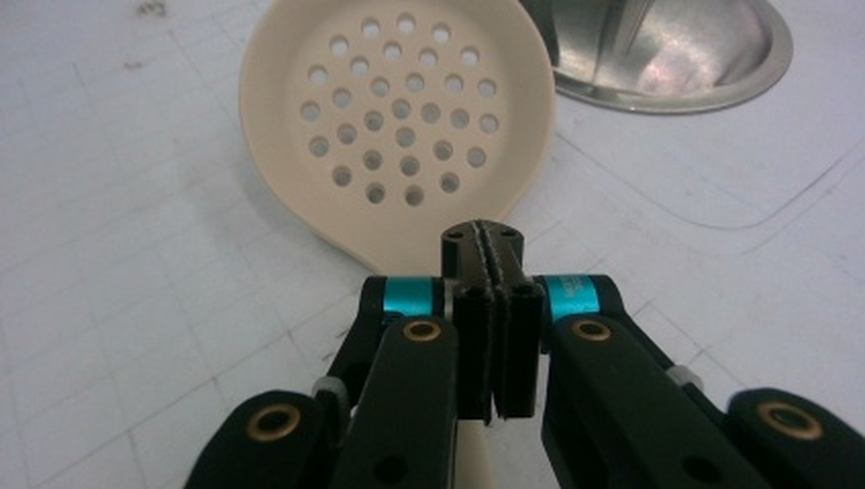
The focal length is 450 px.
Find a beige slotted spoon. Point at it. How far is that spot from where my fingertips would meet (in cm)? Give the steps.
Where the fingertips would meet: at (467, 269), depth: about 11.2 cm
Beige slotted spoon: at (398, 88), depth: about 15.2 cm
Ahead = object depth - fingertip depth = 15.2 - 11.2 = 4.0 cm
Right of the fingertips: about -2.0 cm
Down from the fingertips: about -6.0 cm
Total distance = sqrt(ahead^2 + right^2 + down^2) = sqrt(4.0^2 + (-2.0)^2 + (-6.0)^2) = 7.5 cm
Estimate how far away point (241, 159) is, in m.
0.177
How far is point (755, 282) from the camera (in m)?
0.139
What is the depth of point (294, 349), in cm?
13.1
